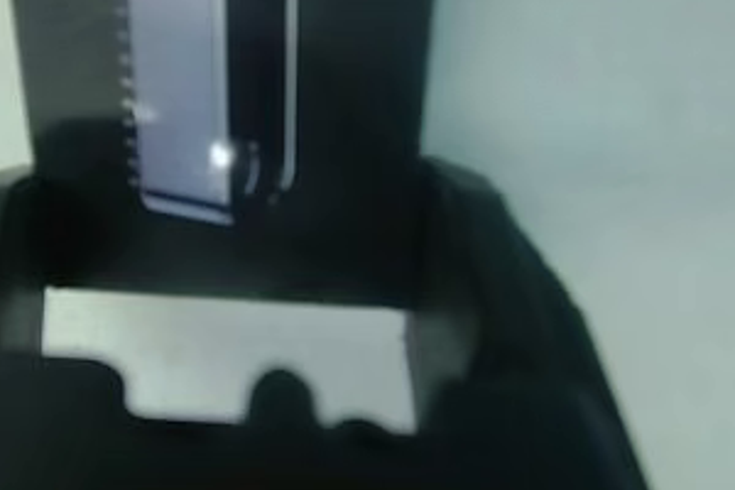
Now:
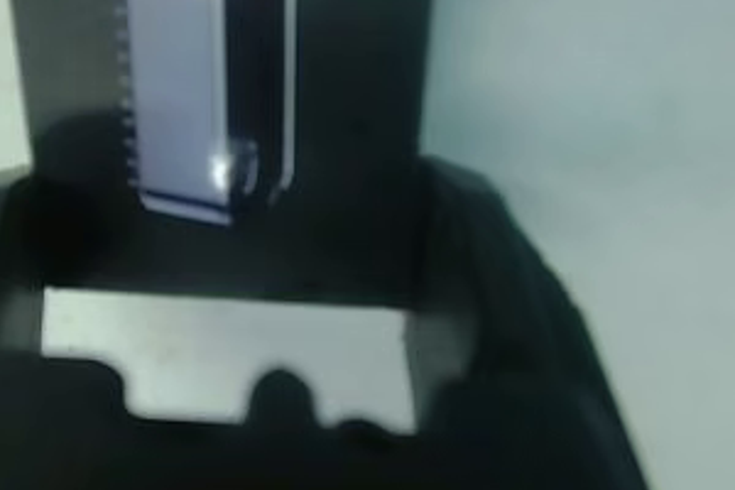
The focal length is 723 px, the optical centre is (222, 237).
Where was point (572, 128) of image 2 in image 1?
[576, 125]
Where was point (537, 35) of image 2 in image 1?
[543, 33]
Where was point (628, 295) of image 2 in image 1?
[630, 291]
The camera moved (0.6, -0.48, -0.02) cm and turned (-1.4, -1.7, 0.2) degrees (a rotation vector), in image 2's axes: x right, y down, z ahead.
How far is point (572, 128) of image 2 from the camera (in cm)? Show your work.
Same point in image 1: (576, 125)
Lens distortion: small
Corrected for the turn = (576, 125) rotated by (1.4, 1.7, -0.2) degrees = (604, 104)
Disparity in x = 604 - 572 = 32 px
Pixels from centre = 604 - 222 = 382 px
Depth = (focal length · move right - pixels from centre · move ahead) / disparity = (723 · 0.6 - 382 · (-0.02)) / 32 = (433.8 - (-7.64)) / 32 = 441.44 / 32 = 13.8 cm
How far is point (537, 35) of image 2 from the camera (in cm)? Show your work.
Same point in image 1: (543, 33)
Lens distortion: small
Corrected for the turn = (543, 33) rotated by (1.4, 1.7, -0.2) degrees = (571, 10)
Disparity in x = 571 - 537 = 34 px
Pixels from centre = 571 - 222 = 349 px
Depth = (focal length · move right - pixels from centre · move ahead) / disparity = (723 · 0.6 - 349 · (-0.02)) / 34 = (433.8 - (-6.98)) / 34 = 440.78 / 34 = 13.0 cm
